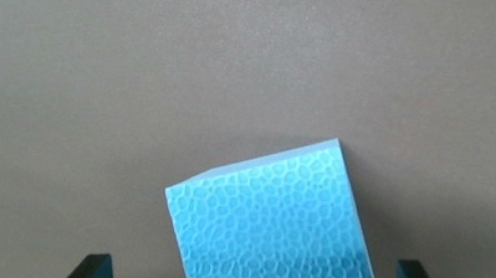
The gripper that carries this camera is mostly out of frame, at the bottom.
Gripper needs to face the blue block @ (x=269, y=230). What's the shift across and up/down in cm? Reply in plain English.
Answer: Getting the TCP in line with the blue block @ (x=269, y=230) takes 0.4 centimetres right and 1.4 centimetres up.
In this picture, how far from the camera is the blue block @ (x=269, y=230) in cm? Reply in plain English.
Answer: The camera sees the blue block @ (x=269, y=230) at a depth of 16.0 centimetres.
